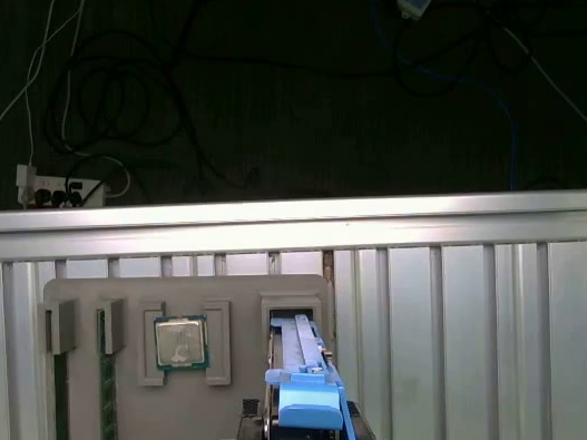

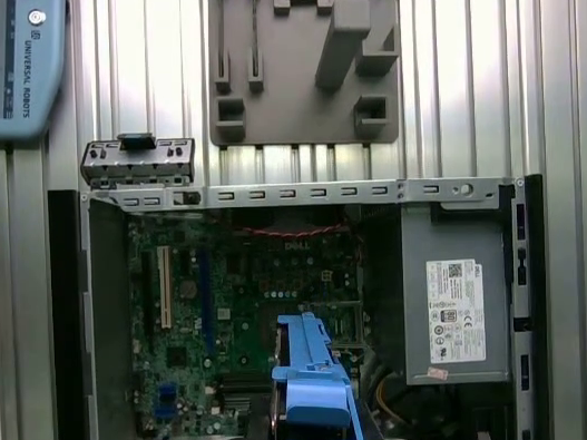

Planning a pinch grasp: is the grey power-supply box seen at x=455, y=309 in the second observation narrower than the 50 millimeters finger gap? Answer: no
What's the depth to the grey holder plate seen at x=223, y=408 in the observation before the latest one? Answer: 315 millimeters
